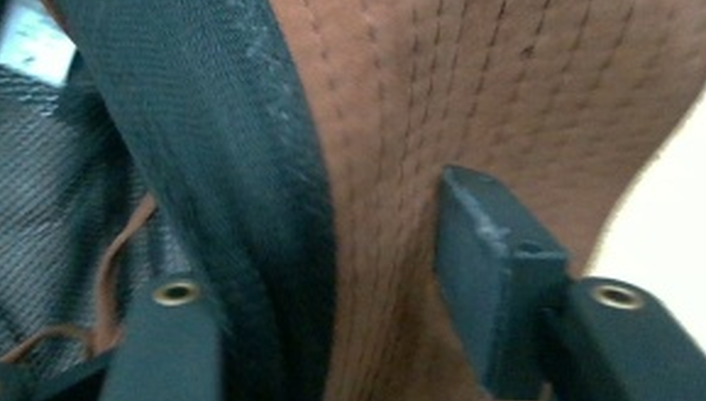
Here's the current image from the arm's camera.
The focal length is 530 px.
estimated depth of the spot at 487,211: 3.3 inches
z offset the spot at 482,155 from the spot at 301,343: 1.1 inches
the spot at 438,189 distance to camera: 3.9 inches
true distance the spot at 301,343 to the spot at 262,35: 1.7 inches
